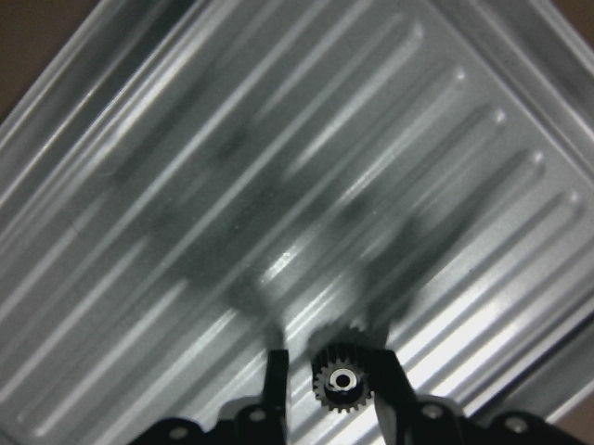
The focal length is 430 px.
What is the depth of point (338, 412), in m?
0.146
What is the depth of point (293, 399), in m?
0.157
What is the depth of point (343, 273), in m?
0.148
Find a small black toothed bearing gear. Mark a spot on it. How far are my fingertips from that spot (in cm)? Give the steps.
Where the fingertips would meet: at (331, 380), depth: about 16.0 cm
Small black toothed bearing gear: at (341, 375), depth: about 14.6 cm
Ahead = object depth - fingertip depth = 14.6 - 16.0 = -1.4 cm
Right of the fingertips: about 0.2 cm
Down from the fingertips: about -0.7 cm
Distance = sqrt(ahead^2 + right^2 + down^2) = sqrt((-1.4)^2 + 0.2^2 + (-0.7)^2) = 1.6 cm
